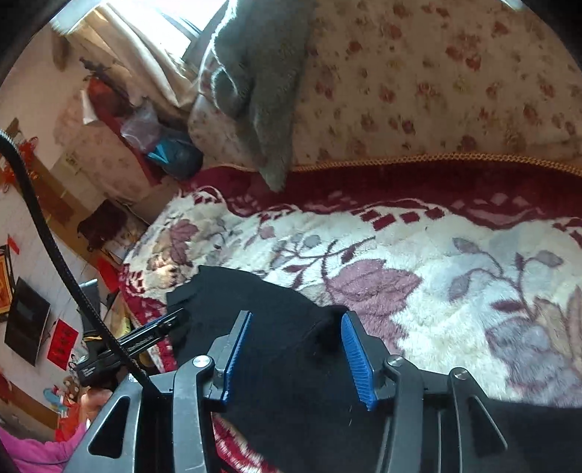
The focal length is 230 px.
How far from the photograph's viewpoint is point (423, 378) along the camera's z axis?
6.2 centimetres

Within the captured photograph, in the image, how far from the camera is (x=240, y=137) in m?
0.552

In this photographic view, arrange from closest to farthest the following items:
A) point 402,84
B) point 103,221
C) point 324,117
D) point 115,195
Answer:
point 402,84
point 324,117
point 103,221
point 115,195

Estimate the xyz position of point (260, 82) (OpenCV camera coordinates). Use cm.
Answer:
(-6.5, -33.0, 40.5)

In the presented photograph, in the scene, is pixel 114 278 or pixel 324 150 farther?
pixel 114 278

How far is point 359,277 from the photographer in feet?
0.718

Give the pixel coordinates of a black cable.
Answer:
(44, 226)

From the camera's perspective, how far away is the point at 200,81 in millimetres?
596

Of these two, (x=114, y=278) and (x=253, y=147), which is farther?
(x=114, y=278)

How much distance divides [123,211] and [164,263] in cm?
108.3

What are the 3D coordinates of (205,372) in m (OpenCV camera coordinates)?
(-0.033, 0.050, 0.070)

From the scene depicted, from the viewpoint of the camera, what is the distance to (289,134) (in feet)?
1.476

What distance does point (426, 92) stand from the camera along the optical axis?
235 millimetres

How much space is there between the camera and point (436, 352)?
12.4 cm

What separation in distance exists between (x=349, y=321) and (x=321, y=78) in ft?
1.390

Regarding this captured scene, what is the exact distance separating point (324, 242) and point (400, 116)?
0.226 meters

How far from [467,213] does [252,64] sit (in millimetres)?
486

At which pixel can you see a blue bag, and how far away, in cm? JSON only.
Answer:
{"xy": [174, 151], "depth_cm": 91.3}

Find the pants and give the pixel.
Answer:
[278,322]

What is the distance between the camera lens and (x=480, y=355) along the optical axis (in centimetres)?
10.0
